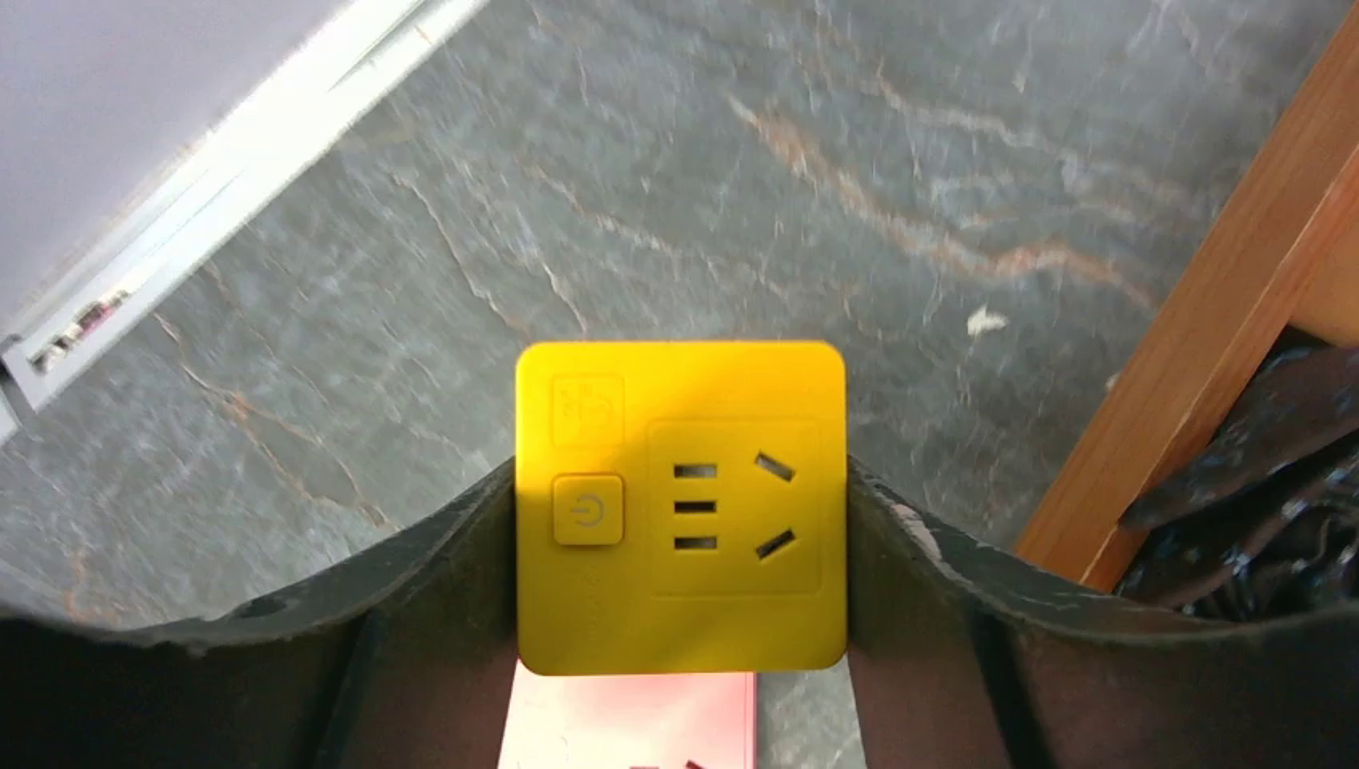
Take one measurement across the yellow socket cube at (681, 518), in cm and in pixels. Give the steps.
Physical size ≈ 5.7 cm
Edge pixels: (681, 342), (681, 672)
Size in pixels = 672 − 342 = 330 px
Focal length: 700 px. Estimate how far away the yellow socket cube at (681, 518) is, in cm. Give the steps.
Distance = focal length × physical size ÷ size in pixels = 700 × 5.7 ÷ 330 = 12.1 cm
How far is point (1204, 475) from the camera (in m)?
0.126
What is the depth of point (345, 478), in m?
0.235
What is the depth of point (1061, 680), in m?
0.052
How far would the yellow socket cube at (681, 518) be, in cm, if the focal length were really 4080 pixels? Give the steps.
Distance = focal length × physical size ÷ size in pixels = 4080 × 5.7 ÷ 330 = 70.5 cm
